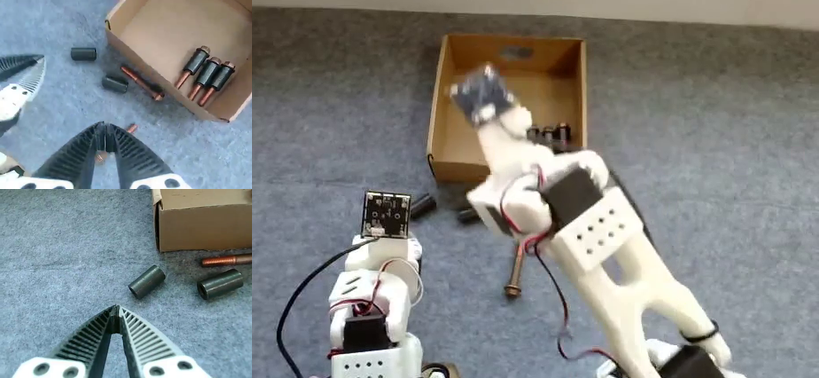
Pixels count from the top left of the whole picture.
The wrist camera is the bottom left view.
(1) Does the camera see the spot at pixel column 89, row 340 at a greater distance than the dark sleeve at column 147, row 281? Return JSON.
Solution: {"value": false}
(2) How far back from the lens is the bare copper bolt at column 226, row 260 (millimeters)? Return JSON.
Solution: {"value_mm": 167}
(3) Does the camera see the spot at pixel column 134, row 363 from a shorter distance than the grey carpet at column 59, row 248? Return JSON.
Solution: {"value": true}
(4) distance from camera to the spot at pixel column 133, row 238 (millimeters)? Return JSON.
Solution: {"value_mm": 207}
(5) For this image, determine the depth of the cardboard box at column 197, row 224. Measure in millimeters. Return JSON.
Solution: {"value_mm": 146}
